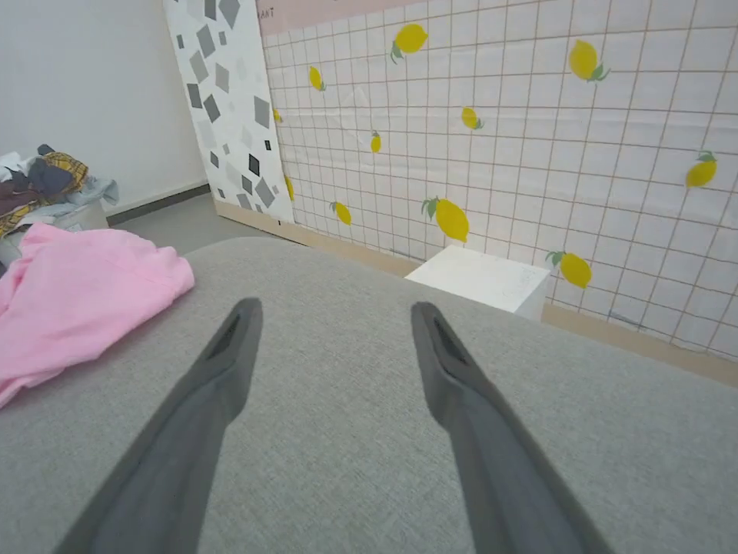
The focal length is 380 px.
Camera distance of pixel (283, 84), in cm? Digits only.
101.7
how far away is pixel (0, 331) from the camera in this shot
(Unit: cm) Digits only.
24.3
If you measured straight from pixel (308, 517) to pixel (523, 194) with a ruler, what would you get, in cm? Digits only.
71.0
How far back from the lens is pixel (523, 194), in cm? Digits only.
74.8
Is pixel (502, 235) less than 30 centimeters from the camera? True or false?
false
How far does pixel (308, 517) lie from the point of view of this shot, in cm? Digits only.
16.8
